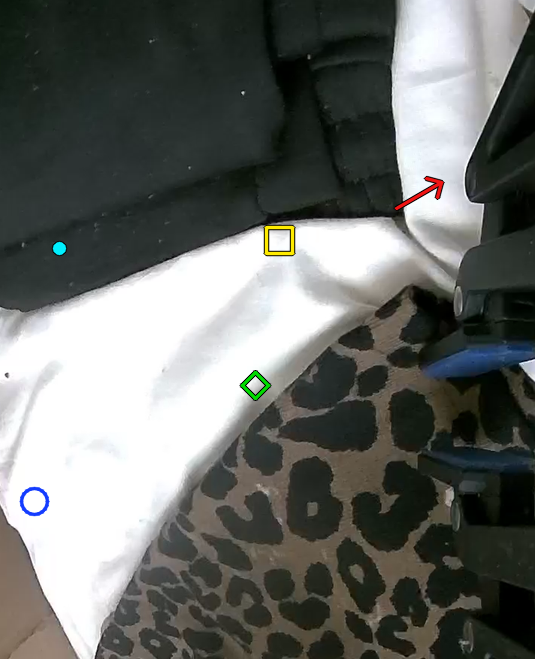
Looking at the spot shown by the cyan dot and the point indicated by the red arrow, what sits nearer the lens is the point indicated by the red arrow.
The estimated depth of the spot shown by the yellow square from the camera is 0.170 metres.
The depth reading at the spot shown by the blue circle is 0.284 metres.
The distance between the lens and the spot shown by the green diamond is 0.189 metres.
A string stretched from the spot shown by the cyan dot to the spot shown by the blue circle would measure 0.156 metres.
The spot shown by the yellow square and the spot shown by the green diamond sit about 0.050 metres from each other.
